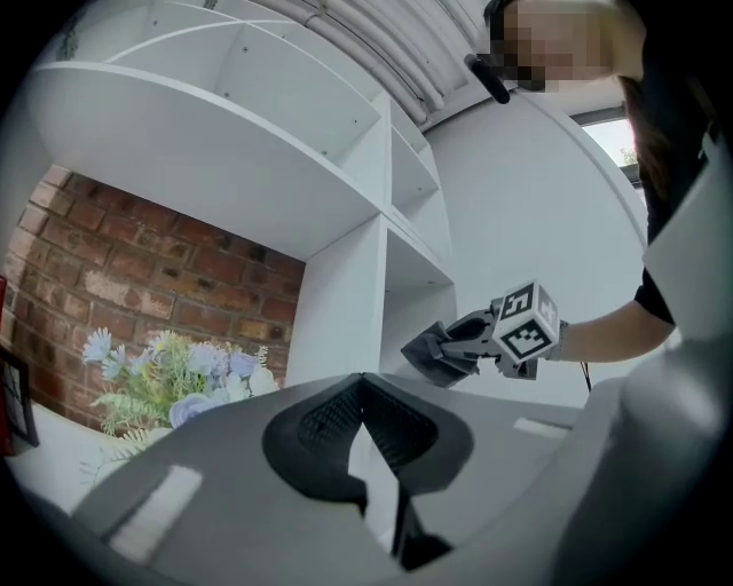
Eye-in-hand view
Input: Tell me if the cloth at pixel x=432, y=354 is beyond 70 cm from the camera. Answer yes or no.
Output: No.
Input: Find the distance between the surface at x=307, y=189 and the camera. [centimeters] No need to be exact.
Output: 19 cm.
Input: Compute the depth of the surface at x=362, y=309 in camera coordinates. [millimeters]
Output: 198 mm.
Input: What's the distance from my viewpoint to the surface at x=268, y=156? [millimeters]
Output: 142 mm.
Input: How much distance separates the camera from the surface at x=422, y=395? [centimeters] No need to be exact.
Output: 7 cm.
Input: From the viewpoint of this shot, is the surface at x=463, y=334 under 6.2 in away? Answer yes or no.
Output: No.
